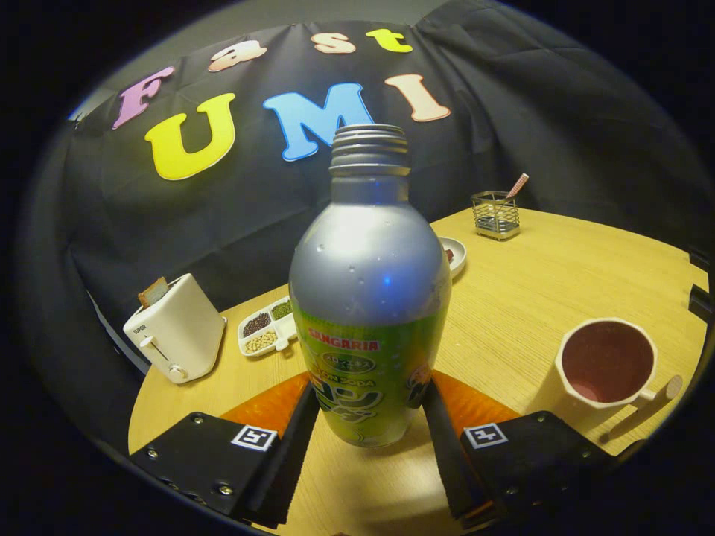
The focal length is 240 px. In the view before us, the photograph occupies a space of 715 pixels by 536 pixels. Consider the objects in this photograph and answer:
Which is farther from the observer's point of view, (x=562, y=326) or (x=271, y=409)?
(x=562, y=326)

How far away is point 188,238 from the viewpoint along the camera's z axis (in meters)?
0.570

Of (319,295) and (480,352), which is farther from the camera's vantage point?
(480,352)

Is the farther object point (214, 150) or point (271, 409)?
point (214, 150)

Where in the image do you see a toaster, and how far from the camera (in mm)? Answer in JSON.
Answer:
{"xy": [174, 339], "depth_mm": 284}

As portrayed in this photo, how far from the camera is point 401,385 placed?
89 mm

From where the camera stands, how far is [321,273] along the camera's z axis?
0.074 meters

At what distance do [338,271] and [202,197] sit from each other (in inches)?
27.29

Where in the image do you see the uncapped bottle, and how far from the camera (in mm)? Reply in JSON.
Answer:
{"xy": [369, 298], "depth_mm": 71}

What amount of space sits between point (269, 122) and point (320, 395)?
0.786 meters

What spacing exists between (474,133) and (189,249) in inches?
43.85

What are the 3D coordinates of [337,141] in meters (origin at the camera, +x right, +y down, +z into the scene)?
(-0.008, -0.052, 0.076)

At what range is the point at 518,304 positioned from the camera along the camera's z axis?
0.286m

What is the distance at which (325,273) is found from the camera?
0.074 m

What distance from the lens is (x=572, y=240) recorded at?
1.230 feet

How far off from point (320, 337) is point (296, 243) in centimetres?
63.4

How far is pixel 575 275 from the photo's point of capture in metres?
0.284

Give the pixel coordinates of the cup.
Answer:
[606,365]

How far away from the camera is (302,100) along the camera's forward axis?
58.4 centimetres

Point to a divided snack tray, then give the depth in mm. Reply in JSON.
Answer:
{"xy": [266, 327], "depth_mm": 397}

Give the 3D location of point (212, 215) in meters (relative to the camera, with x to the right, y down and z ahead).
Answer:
(-0.406, -0.171, 0.584)
